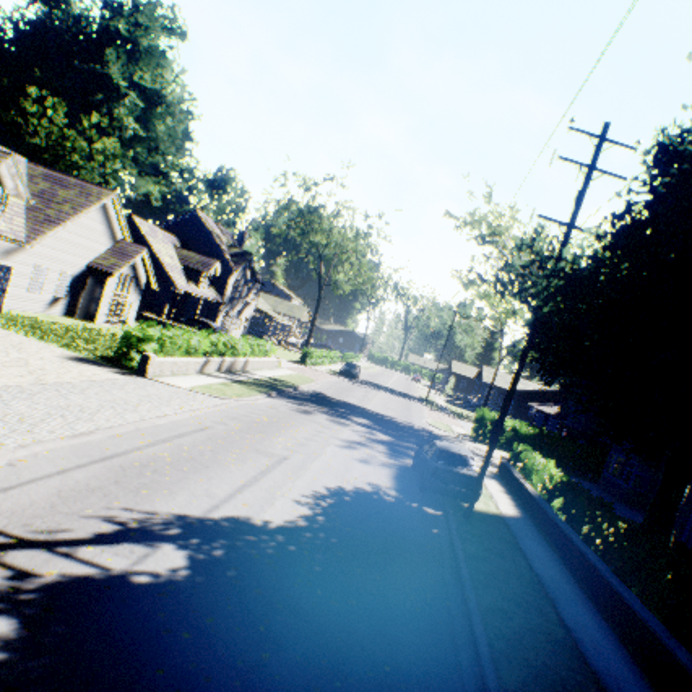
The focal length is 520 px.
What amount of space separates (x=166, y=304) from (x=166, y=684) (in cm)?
4163

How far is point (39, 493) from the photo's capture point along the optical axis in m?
8.93

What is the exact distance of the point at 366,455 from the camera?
65.2ft

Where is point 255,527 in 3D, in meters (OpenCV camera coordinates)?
(-1.73, 3.58, 10.07)

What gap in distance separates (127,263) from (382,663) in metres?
31.0

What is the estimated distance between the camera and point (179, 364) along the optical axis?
2400 centimetres

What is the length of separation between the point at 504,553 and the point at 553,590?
5.78ft

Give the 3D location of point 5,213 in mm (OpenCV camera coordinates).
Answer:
(-16209, -6178, 27299)

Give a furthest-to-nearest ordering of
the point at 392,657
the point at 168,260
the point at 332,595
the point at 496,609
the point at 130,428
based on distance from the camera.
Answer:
the point at 168,260
the point at 130,428
the point at 496,609
the point at 332,595
the point at 392,657

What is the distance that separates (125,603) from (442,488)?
1121 cm

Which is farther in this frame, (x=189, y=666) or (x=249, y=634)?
(x=249, y=634)

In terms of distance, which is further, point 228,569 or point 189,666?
point 228,569

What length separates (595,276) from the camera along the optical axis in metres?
13.3

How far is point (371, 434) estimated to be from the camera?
2498 centimetres

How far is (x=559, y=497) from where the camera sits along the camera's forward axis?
1718 centimetres

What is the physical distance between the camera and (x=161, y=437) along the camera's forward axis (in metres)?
14.0

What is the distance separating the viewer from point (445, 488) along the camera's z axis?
1600 cm

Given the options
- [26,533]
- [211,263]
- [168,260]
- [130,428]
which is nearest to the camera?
[26,533]

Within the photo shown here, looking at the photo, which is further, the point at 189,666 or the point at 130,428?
the point at 130,428

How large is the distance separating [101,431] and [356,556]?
7.11 meters

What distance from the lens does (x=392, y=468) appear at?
62.5 feet

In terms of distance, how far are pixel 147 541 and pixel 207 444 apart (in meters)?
6.48

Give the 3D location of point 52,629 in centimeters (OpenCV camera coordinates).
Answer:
(-320, 315, 576)
